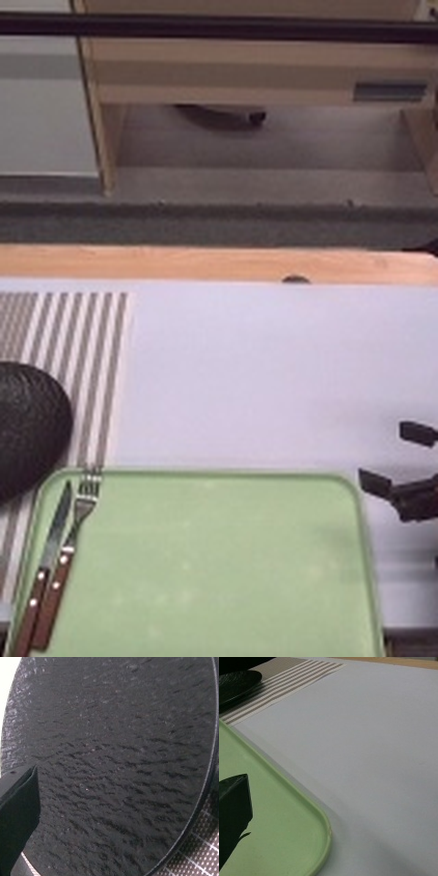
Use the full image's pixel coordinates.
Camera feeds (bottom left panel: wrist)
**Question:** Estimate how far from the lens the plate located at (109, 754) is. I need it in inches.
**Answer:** Approximately 5.7in

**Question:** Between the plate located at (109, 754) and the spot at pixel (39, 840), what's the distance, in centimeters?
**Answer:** Approximately 9.5cm

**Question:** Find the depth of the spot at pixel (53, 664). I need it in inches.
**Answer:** Approximately 7.3in

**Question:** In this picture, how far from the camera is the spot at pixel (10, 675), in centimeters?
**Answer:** Approximately 27.8cm

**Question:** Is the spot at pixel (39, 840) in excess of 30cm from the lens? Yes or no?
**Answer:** No

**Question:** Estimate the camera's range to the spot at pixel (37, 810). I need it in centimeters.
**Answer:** Approximately 9.9cm

